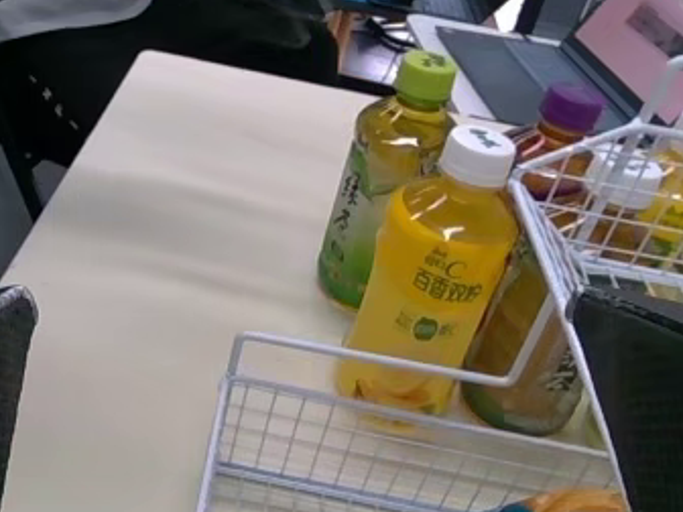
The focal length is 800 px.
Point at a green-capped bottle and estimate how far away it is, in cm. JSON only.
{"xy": [399, 133], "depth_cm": 40.4}
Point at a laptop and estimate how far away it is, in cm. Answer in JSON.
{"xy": [671, 9], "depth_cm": 110.3}
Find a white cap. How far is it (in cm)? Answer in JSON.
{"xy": [476, 153], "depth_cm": 32.6}
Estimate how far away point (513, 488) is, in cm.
36.7
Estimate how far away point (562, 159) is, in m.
0.262
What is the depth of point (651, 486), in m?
0.086
